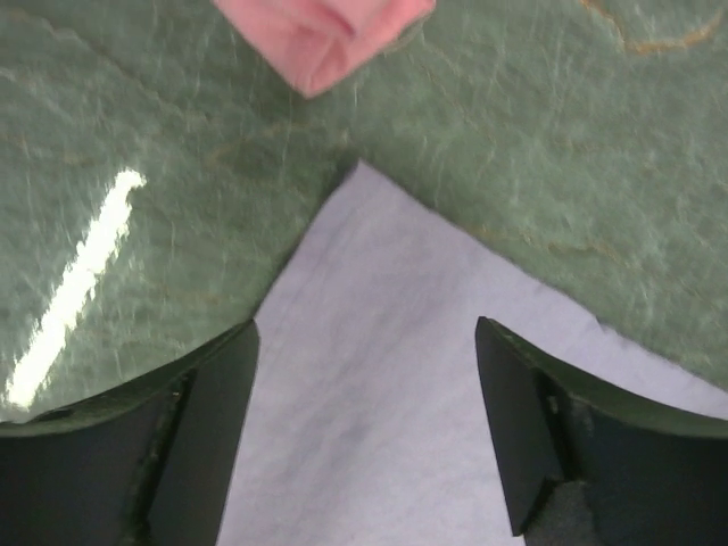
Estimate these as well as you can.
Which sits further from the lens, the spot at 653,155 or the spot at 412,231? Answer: spot at 653,155
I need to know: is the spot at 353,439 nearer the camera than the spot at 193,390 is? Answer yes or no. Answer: No
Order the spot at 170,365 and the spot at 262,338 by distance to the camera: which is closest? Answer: spot at 170,365
